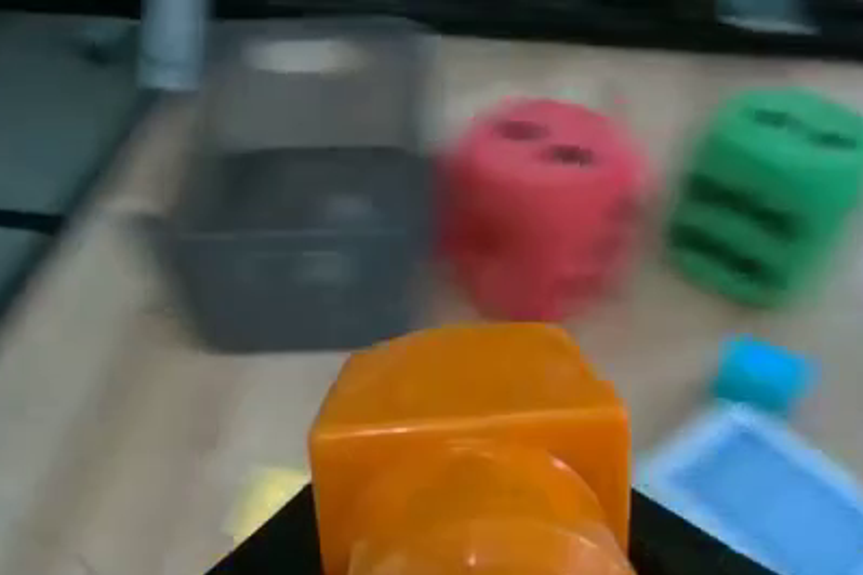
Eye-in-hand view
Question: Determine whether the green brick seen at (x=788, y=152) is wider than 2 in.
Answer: Yes

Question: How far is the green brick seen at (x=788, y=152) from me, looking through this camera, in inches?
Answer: It's roughly 12.4 in from the lens.

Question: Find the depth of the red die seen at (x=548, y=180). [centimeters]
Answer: That's 30.5 cm.

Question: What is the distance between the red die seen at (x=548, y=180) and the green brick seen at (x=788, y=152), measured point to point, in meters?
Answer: Best guess: 0.111 m.

